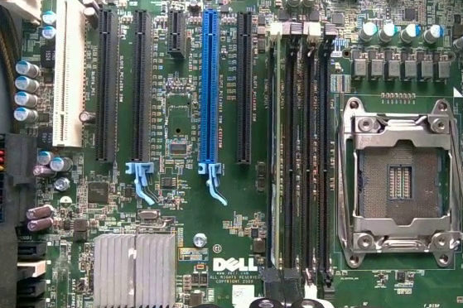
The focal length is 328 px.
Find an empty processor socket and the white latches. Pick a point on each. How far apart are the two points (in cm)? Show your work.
Empty processor socket: at (401, 176), depth ~ 20.0 cm
White latches: at (312, 32), depth ~ 18.4 cm
Offset across the image ~ 10.1 cm
Depth offset = 20.0 - 18.4 = 1.6 cm
Straight-line distance = sqrt(offset across the image**2 + depth offset**2) = sqrt(10.1**2 + 1.6**2) = 10.2 cm
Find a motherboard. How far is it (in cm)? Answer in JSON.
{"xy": [179, 130], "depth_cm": 19.8}
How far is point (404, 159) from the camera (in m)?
0.200
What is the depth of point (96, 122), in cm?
19.0
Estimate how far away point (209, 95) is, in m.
0.191
